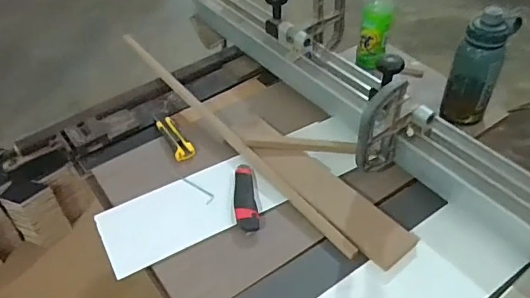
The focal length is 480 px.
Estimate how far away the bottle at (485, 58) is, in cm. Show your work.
Edges: (500, 7), (452, 123)
Actual size across the line of sight ≈ 24.1 cm
Apparent size = √((500 − 452)² + (123 − 7)²) = 126 px
Depth = focal length × actual size / apparent size = 480 × 24.1 / 126 = 91.8 cm
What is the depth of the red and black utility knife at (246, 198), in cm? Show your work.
Edges: (240, 165), (249, 232)
Actual size across the line of sight ≈ 12.2 cm
Apparent size = √((249 − 240)² + (232 − 165)²) = 68 px
Depth = focal length × actual size / apparent size = 480 × 12.2 / 68 = 86.1 cm
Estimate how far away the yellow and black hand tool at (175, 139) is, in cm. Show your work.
Edges: (164, 117), (188, 159)
Actual size across the line of sight ≈ 9.7 cm
Apparent size = √((188 − 164)² + (159 − 117)²) = 48 px
Depth = focal length × actual size / apparent size = 480 × 9.7 / 48 = 97.0 cm
